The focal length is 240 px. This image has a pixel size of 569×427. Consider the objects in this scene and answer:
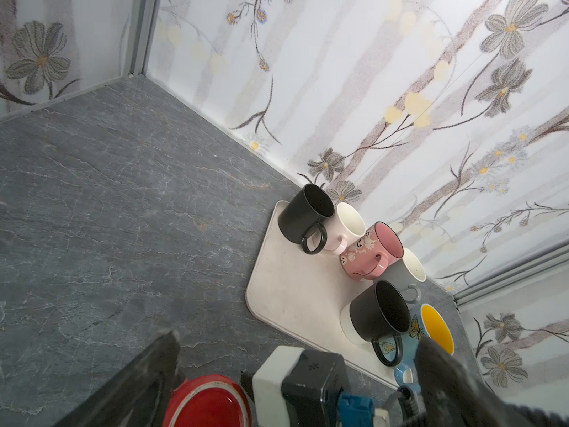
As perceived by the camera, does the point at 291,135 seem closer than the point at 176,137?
No

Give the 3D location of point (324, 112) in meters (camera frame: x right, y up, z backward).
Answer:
(0.101, 0.232, -0.579)

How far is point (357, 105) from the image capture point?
556mm

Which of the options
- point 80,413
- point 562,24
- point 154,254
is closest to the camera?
point 80,413

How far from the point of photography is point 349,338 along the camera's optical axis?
0.447m

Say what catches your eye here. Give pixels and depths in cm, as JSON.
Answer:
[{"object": "mug", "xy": [207, 403], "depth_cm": 21.4}]

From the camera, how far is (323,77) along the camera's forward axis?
1.755 feet

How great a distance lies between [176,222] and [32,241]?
6.19 inches

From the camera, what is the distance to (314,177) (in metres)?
0.686

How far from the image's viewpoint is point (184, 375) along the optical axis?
0.287 metres

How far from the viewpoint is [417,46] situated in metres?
0.470

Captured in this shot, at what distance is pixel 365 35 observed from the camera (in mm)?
475

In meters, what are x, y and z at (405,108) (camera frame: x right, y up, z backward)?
(0.287, 0.230, -0.543)

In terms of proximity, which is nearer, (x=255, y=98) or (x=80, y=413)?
(x=80, y=413)

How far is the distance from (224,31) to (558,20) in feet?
2.103

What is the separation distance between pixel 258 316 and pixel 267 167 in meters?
0.366

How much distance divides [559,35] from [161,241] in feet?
2.581

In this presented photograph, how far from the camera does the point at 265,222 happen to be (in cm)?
50.4
